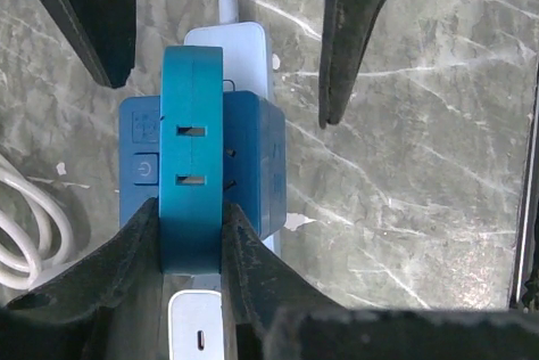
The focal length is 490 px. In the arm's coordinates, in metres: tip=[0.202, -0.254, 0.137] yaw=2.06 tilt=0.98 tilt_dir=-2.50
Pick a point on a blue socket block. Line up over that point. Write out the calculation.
Blue socket block: at (255, 171)
Where the gripper would land: (195, 209)
Error right in the image ≈ 0.013 m
Error up in the image ≈ 0.012 m
Image right, in the arm's axes = (cos(yaw), sin(yaw)) = (cos(2.06), sin(2.06)) = (-0.470, 0.883)
Image up, in the arm's axes = (-sin(yaw), cos(yaw)) = (-0.883, -0.470)
Move = error right × image right + error up × image up = 0.013 × (-0.470, 0.883) + 0.012 × (-0.883, -0.470) = (-0.017, 0.006) m
Goal = tip + move = (0.202, -0.254) + (-0.017, 0.006) = (0.185, -0.248) m
Length of the move = √((-0.017)² + 0.006²) = 0.018 m
Lined up to begin with (within 0.02 m)? 0.018 < 0.02, so yes
